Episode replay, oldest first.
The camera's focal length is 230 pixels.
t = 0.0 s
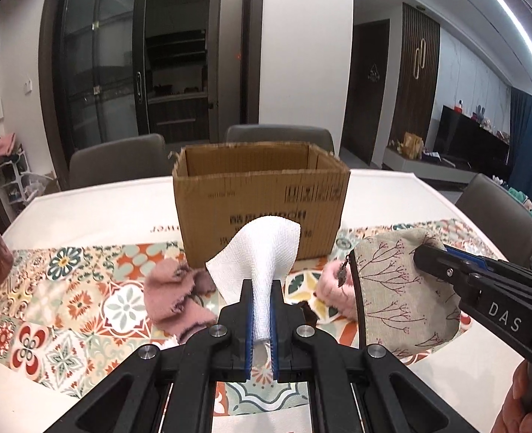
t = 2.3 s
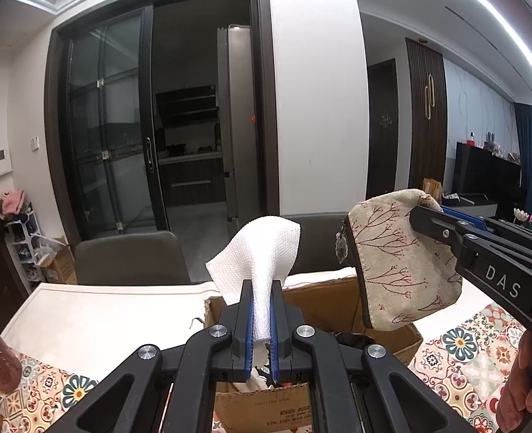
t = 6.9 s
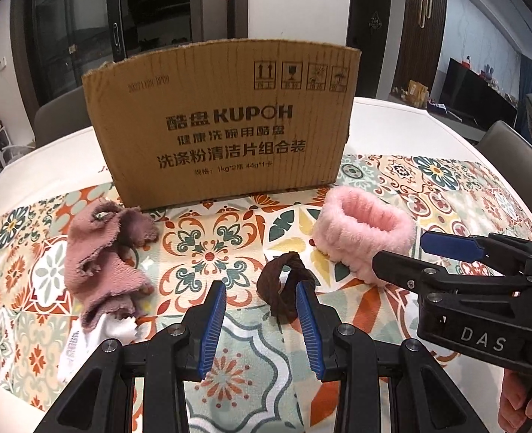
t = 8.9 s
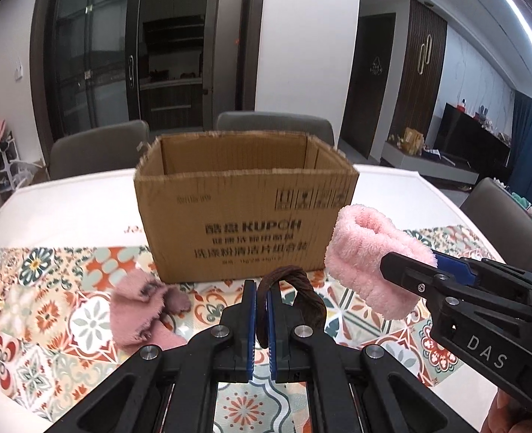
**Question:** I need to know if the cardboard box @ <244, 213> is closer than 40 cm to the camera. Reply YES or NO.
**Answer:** YES

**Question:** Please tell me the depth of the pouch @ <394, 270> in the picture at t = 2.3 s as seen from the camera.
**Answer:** 14.1 cm.

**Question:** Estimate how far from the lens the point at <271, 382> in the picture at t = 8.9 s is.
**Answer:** It's 19.0 cm away.

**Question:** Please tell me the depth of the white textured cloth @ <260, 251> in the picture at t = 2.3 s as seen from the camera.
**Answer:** Roughly 12.1 cm.

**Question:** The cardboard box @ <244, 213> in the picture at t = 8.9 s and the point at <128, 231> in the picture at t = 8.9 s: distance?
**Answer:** My estimate is 24.8 cm.

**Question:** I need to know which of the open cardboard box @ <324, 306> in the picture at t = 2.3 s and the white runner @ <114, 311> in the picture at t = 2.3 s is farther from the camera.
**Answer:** The white runner is the farther one.

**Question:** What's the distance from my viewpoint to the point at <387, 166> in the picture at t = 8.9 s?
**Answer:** Approximately 236.9 cm.

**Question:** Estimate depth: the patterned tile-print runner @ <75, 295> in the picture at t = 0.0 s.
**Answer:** The camera is 26.3 cm from the patterned tile-print runner @ <75, 295> in the picture at t = 0.0 s.

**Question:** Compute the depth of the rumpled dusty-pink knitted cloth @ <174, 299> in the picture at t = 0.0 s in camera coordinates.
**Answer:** 24.5 cm or so.

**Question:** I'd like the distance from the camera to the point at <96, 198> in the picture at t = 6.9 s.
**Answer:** Approximately 24.0 cm.

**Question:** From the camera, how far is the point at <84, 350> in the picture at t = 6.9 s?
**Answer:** Somewhere near 9.3 cm.

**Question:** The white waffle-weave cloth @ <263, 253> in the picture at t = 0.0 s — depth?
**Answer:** Close to 12.0 cm.

